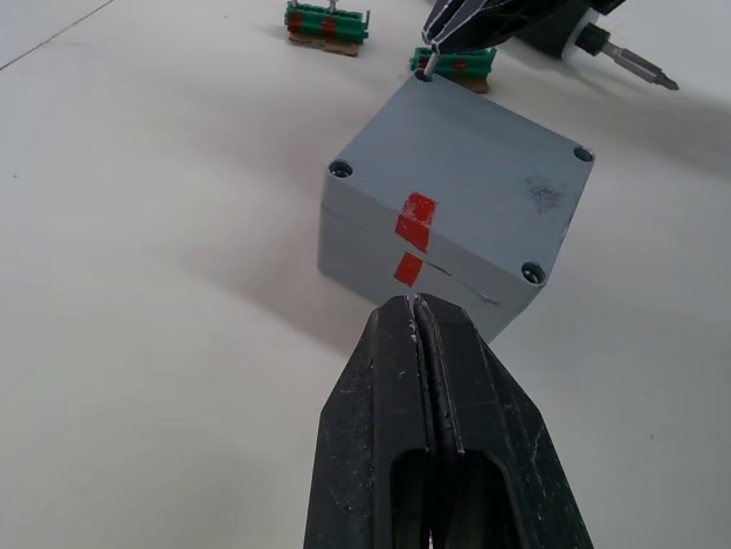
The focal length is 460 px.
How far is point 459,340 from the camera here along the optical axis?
74 millimetres

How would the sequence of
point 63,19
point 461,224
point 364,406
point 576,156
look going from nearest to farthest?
point 364,406, point 461,224, point 576,156, point 63,19

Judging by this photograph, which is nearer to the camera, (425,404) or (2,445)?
(425,404)

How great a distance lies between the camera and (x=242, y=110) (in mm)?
225

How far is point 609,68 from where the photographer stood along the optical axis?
11.82 inches

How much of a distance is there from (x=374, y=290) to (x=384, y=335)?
0.307ft

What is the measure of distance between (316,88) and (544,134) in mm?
128

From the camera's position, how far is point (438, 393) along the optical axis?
2.58 inches

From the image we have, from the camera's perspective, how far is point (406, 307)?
84 millimetres

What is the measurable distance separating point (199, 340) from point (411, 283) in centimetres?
7.6

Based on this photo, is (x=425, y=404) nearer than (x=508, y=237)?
Yes

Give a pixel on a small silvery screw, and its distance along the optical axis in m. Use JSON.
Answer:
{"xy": [427, 69], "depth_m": 0.173}

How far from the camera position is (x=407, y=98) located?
163 mm

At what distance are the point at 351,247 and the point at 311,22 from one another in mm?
163

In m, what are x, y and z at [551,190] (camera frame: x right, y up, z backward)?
(0.061, 0.028, -0.150)

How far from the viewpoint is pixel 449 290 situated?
0.147 meters

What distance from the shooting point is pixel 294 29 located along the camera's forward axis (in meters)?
0.255

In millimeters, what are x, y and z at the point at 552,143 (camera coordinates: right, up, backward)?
(67, 47, -163)

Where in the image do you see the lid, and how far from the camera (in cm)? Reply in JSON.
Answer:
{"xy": [474, 167], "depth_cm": 14.9}
